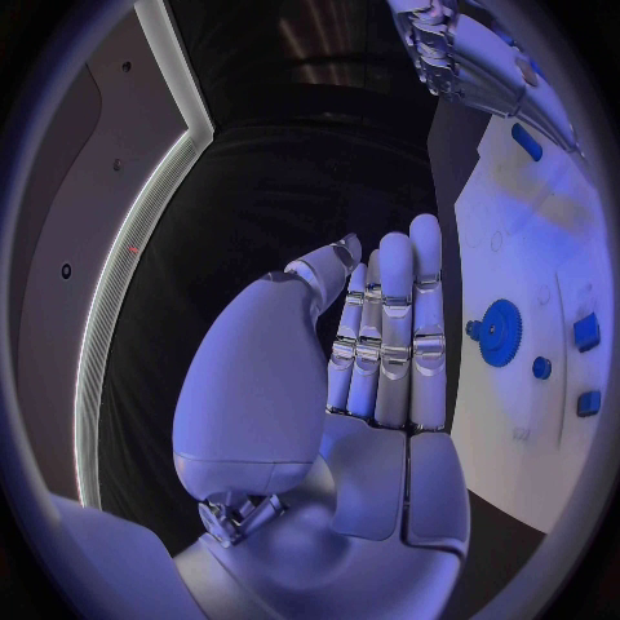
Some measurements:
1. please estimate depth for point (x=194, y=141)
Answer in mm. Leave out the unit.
968
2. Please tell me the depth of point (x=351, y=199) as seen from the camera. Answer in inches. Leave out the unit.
32
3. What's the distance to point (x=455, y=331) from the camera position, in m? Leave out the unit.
0.25
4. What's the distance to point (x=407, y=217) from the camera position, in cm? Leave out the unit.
77
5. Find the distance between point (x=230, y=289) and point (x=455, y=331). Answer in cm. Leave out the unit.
77
